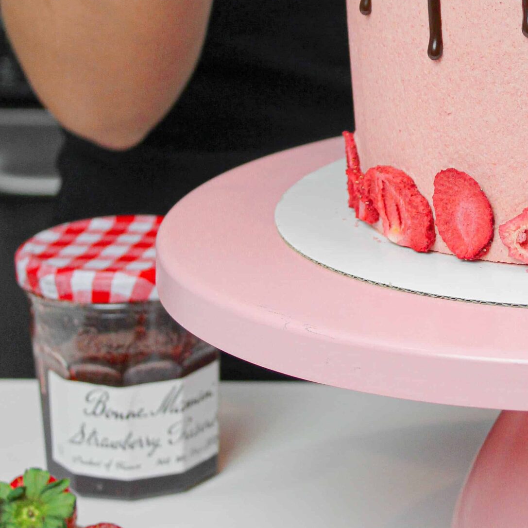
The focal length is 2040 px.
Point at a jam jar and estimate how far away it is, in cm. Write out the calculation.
Pixel: (116, 362)
Edge pixels: (71, 223), (158, 492)
Apparent size = √((158 - 71)² + (492 - 223)²) = 283 px
Actual size ≈ 11.3 cm
Depth = focal length · actual size / apparent size = 2040 · 11.3 / 283 = 81.5 cm
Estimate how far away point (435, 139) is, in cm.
74.4
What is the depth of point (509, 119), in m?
0.723
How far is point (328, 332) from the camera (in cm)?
65.0
